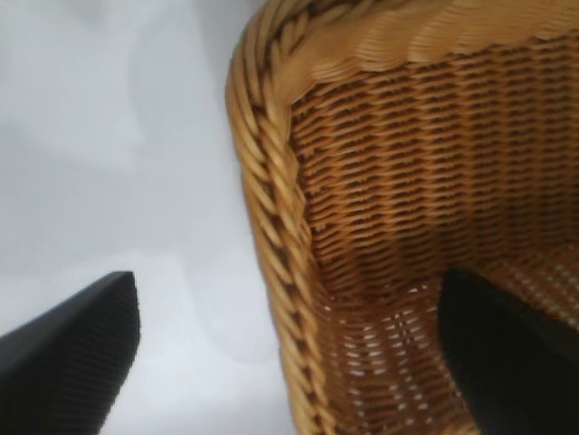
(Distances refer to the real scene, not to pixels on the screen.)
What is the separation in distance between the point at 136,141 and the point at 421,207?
14.7 centimetres

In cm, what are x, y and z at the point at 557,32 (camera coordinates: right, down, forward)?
(12.4, -8.2, 22.3)

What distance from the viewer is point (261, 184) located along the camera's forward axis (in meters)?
0.14

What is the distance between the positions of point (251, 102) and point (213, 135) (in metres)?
0.10

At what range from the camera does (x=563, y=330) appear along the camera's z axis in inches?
3.42

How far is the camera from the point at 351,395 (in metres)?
0.21

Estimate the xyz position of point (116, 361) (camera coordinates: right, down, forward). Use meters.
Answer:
(-0.041, 0.036, 0.108)

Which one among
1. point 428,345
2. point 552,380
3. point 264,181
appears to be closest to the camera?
point 552,380

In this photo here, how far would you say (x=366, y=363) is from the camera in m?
0.23

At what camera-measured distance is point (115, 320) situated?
0.351 ft

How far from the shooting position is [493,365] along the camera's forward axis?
0.10 metres

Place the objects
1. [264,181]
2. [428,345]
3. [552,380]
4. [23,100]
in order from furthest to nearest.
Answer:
1. [428,345]
2. [23,100]
3. [264,181]
4. [552,380]

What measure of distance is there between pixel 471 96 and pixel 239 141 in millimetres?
145

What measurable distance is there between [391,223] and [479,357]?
14.3 cm

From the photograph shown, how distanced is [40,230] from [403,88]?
0.18 m

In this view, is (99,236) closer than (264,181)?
No

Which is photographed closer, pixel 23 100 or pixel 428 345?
pixel 23 100

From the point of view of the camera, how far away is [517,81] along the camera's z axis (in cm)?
23.5

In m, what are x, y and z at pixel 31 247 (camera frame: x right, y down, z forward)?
(-0.125, 0.020, 0.223)

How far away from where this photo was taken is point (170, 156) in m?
0.23

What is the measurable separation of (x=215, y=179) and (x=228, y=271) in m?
0.05

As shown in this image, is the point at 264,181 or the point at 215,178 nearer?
the point at 264,181

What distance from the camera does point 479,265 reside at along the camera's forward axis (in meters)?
0.27
